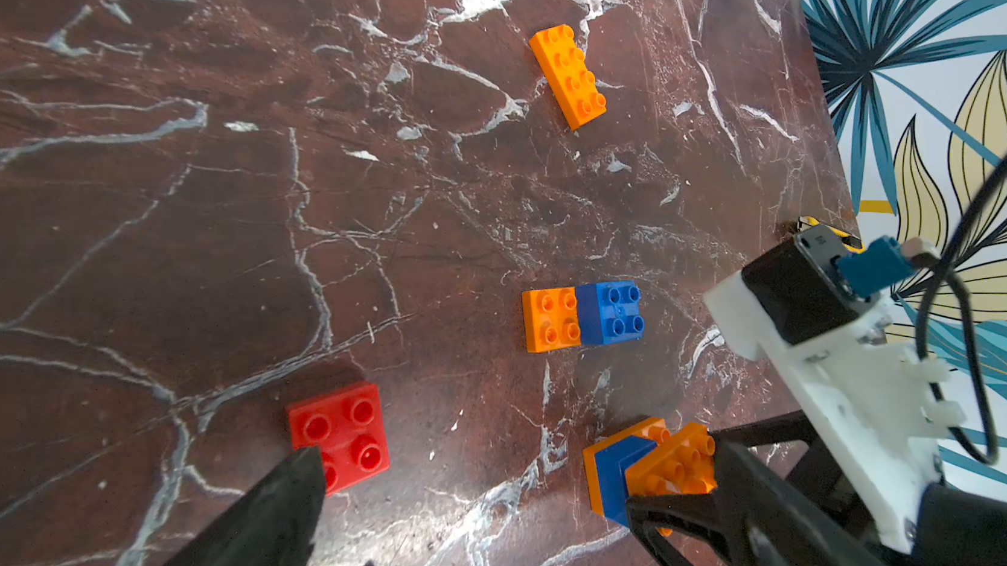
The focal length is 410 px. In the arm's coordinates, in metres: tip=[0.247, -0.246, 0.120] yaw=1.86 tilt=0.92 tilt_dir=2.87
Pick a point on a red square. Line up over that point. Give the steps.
Red square: at (342, 430)
Spot straight below the gripper: (378, 412)
Error right in the image ≈ -0.019 m
Error up in the image ≈ -0.003 m
Image right, in the arm's axes = (cos(yaw), sin(yaw)) = (cos(1.86), sin(1.86)) = (-0.285, 0.958)
Image up, in the arm's axes = (-sin(yaw), cos(yaw)) = (-0.958, -0.285)
Move = error right × image right + error up × image up = -0.019 × (-0.285, 0.958) + (-0.003) × (-0.958, -0.285) = (0.008, -0.017) m
Goal = tip + move = (0.247, -0.246) + (0.008, -0.017) = (0.255, -0.263) m
Distance to move = √(0.008² + (-0.017)²) = 0.019 m
Lined up before the move (within 0.02 m)? 0.019 < 0.02, so yes
